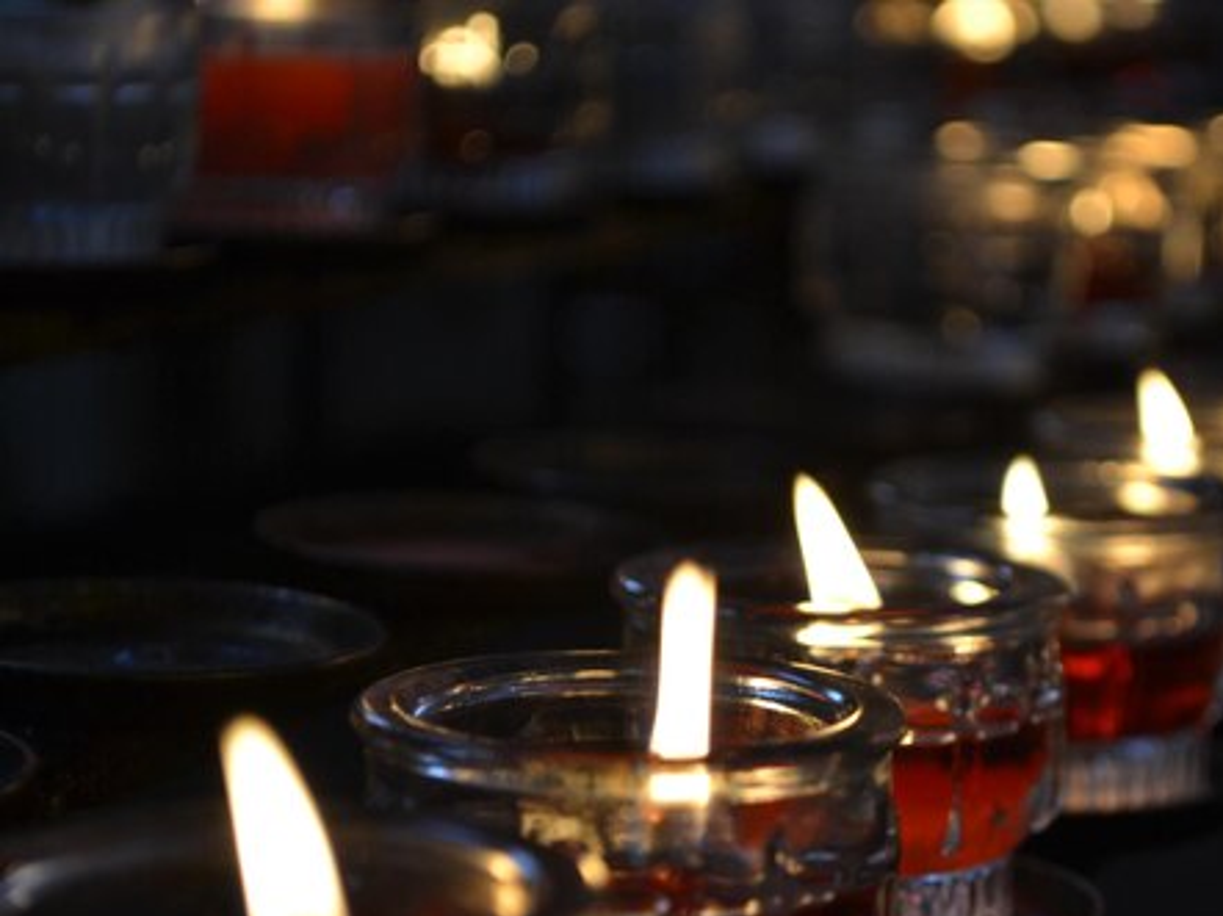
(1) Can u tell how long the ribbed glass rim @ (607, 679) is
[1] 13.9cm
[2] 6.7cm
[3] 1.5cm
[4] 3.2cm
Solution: [2] 6.7cm
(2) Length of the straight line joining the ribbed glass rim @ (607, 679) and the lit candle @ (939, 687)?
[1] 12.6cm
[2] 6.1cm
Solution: [2] 6.1cm
